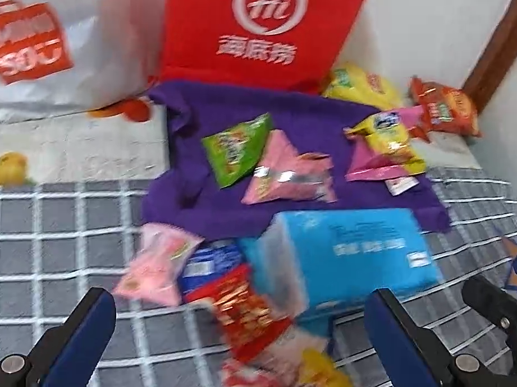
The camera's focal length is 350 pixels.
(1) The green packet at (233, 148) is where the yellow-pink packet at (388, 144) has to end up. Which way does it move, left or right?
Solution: left
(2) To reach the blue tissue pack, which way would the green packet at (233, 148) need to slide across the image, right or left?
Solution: right
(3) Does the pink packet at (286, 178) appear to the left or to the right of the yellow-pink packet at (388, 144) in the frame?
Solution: left
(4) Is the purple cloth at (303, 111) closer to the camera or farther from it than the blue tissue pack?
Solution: farther
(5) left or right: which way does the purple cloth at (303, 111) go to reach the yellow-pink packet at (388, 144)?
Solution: right
